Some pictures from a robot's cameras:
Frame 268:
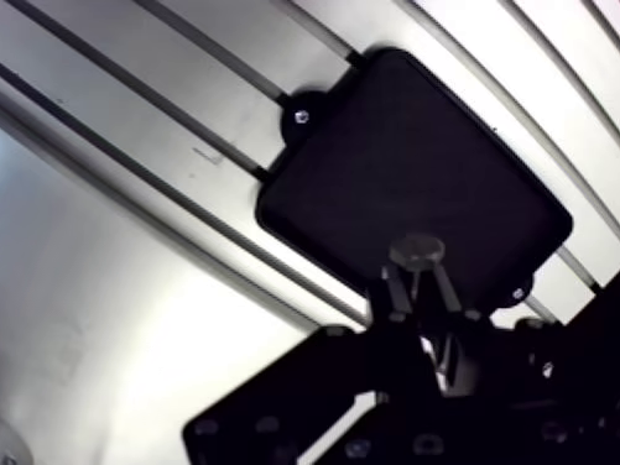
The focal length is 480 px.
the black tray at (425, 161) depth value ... 0.31 m
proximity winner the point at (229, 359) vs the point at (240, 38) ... the point at (240, 38)
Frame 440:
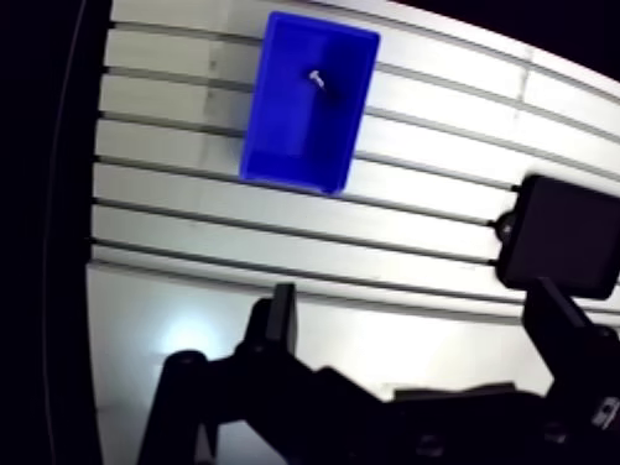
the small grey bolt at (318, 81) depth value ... 0.47 m
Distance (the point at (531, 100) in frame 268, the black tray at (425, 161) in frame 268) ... 0.09 m
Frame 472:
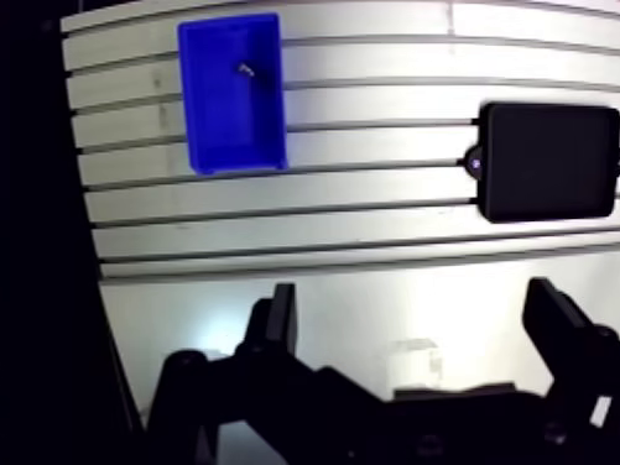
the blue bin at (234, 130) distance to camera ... 0.54 m
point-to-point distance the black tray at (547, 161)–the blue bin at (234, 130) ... 0.39 m
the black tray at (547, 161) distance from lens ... 0.54 m
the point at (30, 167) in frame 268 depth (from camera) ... 0.30 m
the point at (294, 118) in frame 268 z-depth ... 0.30 m
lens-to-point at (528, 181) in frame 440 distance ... 0.53 m
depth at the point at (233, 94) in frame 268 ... 0.30 m
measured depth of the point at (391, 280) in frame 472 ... 0.59 m
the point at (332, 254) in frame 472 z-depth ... 0.59 m
